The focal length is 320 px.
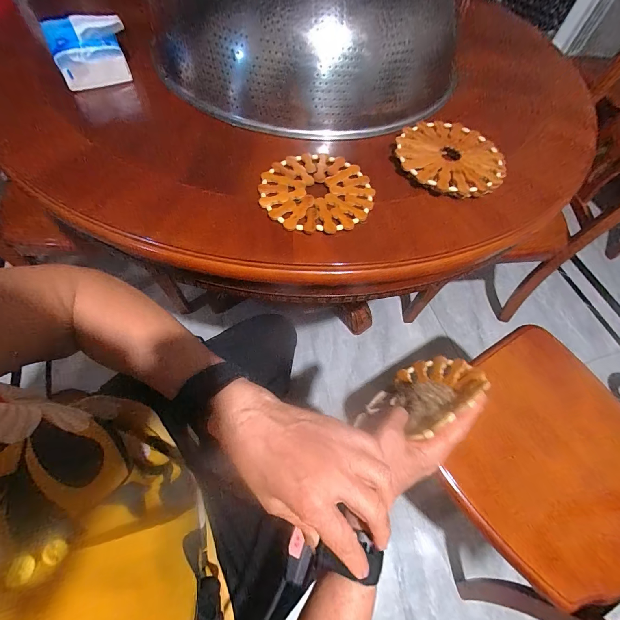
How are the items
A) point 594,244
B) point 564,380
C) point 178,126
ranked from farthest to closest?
point 594,244 > point 564,380 > point 178,126

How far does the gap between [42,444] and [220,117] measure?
528 mm

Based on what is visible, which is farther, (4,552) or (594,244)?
(594,244)

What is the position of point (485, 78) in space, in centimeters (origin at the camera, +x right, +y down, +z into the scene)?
(35.7, -47.0, 64.8)

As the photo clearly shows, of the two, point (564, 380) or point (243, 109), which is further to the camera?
point (564, 380)

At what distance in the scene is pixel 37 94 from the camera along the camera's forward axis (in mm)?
573

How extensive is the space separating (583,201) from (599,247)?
702mm

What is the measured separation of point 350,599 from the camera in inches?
10.23

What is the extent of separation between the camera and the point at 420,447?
31.1 centimetres

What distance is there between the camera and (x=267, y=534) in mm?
451

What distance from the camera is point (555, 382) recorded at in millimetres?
678

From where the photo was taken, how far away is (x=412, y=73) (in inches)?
19.77

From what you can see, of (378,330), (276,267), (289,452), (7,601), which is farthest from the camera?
(378,330)

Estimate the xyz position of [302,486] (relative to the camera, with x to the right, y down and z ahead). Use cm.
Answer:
(-0.6, 12.9, 23.3)

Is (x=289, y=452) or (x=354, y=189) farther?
(x=354, y=189)

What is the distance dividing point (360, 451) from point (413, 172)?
1.314 ft

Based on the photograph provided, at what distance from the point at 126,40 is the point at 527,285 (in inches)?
48.06

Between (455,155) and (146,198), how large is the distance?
657 mm

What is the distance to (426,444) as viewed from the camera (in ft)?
1.027

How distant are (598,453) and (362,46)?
2.776 ft

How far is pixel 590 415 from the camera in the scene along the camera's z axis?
25.83 inches

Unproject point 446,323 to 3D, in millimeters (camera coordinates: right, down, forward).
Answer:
(501, 50, 1170)

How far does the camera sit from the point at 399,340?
111.2 centimetres
